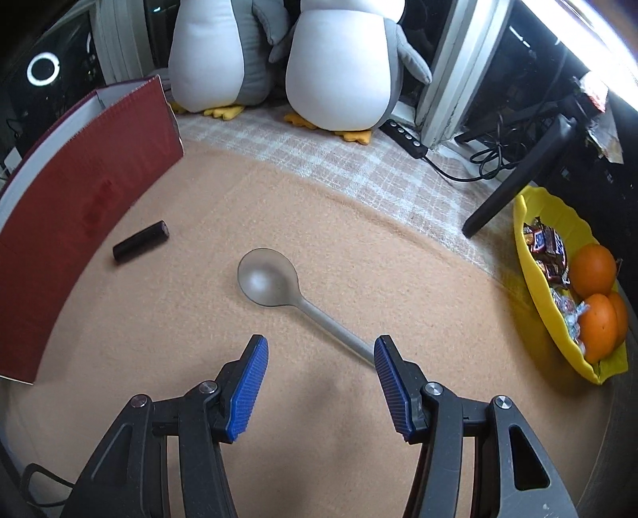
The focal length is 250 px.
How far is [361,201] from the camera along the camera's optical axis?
20.7cm

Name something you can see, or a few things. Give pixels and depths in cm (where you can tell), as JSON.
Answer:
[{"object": "clear plastic spoon", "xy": [267, 279]}, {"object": "black cylinder", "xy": [140, 241], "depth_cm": 15.7}, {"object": "black monitor leg", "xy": [518, 175], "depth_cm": 14.8}]

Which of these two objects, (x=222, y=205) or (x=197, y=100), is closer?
(x=222, y=205)

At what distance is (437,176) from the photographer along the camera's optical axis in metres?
0.237

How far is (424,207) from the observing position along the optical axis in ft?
0.694

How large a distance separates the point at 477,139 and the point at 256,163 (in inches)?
10.98

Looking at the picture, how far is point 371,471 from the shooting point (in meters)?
0.119

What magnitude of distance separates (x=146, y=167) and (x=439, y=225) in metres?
0.286

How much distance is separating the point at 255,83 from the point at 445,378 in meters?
0.362

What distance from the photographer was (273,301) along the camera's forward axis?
156 mm

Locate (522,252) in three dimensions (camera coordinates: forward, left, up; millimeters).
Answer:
(156, -171, 20)

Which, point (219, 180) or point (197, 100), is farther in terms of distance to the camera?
point (197, 100)

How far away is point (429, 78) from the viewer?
0.159 metres

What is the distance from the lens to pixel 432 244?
0.194 meters

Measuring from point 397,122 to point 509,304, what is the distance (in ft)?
0.857

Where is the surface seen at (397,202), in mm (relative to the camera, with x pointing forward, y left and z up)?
(210, -71, 68)

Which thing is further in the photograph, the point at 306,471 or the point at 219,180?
the point at 219,180

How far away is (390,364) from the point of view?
92mm
